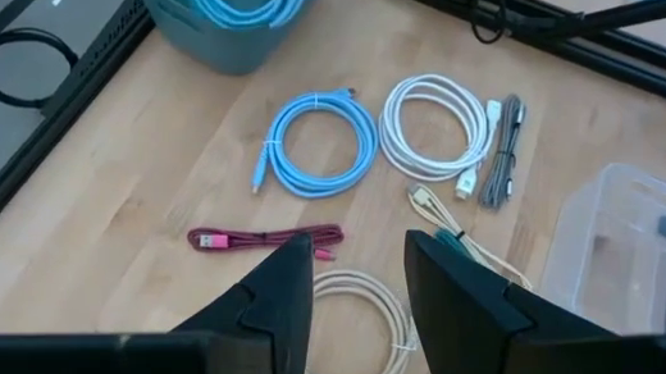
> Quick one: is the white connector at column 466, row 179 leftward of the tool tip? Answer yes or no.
no
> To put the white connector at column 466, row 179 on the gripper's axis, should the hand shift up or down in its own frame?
down
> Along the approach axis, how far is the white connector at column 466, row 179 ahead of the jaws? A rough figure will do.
15 inches
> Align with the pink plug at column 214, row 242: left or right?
left
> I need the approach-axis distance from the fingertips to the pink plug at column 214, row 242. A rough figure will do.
12 inches
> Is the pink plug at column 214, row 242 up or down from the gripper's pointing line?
down
